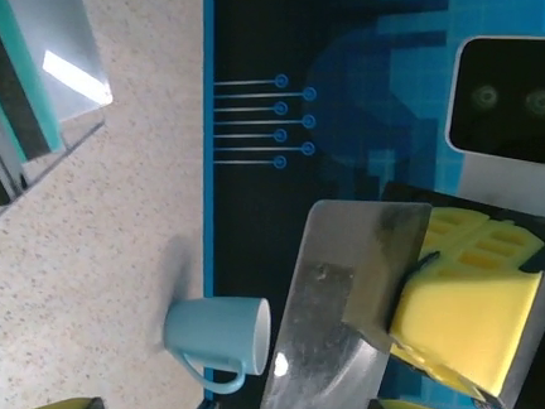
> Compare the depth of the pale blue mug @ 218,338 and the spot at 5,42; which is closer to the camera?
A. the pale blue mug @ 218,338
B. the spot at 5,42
B.
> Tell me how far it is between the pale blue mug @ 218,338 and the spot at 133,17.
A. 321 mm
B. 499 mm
A.
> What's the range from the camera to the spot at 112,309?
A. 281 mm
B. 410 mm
B.
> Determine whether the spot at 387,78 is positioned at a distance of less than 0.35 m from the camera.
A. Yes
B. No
B.
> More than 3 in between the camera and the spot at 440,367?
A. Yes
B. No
A.
